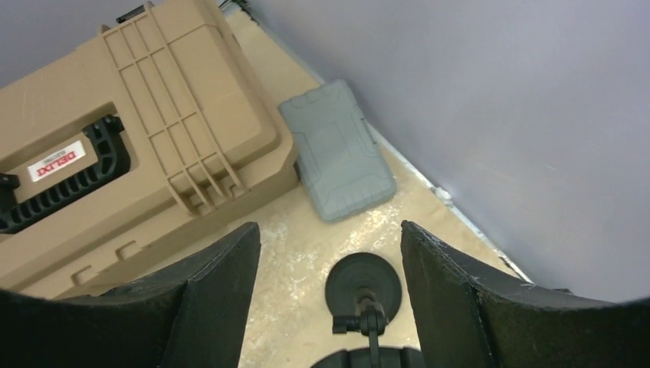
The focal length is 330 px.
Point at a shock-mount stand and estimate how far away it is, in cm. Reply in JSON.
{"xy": [362, 284], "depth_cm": 47.1}
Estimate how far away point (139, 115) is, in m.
0.323
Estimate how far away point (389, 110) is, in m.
0.497
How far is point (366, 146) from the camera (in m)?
0.479
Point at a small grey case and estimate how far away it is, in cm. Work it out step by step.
Location: (337, 149)
Edges: (309, 91), (361, 211)
Size in pixels = sqrt((361 - 309)**2 + (211 - 91)**2) = 131 px
True size ~ 19.9 cm
Depth = focal length * true size / size in pixels = 330 * 19.9 / 131 = 50.1 cm
